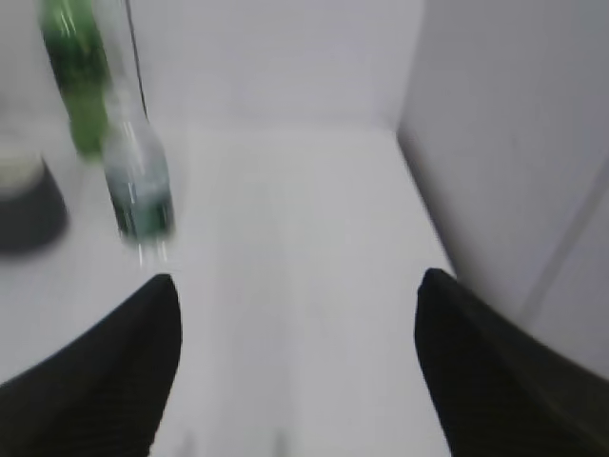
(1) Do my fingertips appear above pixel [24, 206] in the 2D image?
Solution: No.
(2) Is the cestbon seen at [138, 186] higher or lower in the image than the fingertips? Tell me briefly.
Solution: In the image, the cestbon seen at [138, 186] appears higher than the fingertips.
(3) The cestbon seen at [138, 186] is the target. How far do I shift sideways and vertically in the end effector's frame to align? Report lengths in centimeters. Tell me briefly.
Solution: You'd move 15 centimeters left and 9 centimeters down.
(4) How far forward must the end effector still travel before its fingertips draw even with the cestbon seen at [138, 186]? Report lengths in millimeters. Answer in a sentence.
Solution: The fingertips would draw even with the cestbon seen at [138, 186] after a forward move of 321 millimeters.
